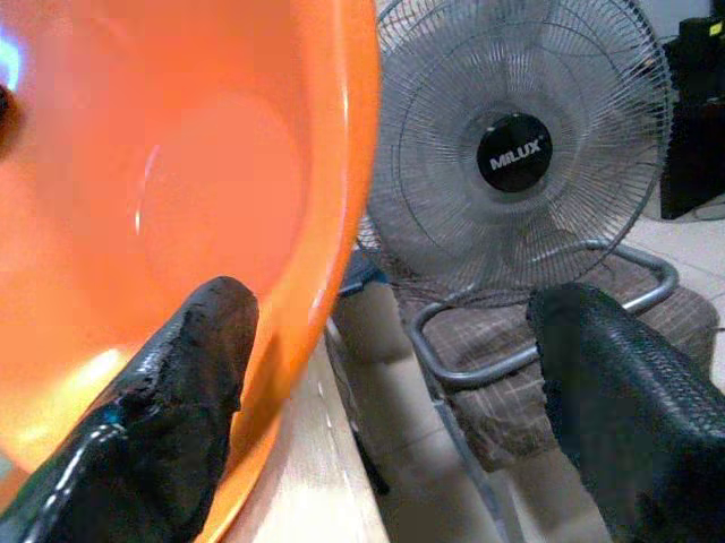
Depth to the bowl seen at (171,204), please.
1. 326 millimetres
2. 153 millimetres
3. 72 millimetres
2. 153 millimetres
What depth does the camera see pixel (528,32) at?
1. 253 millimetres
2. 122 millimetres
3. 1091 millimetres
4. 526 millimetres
4. 526 millimetres
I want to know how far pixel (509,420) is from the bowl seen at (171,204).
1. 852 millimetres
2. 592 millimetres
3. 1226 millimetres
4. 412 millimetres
2. 592 millimetres
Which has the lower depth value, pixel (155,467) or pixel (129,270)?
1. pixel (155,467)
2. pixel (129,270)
1. pixel (155,467)
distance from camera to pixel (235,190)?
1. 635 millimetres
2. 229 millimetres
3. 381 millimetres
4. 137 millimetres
4. 137 millimetres
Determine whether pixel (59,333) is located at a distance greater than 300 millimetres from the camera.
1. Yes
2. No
2. No
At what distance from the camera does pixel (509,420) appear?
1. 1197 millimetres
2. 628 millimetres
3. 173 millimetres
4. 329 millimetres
2. 628 millimetres
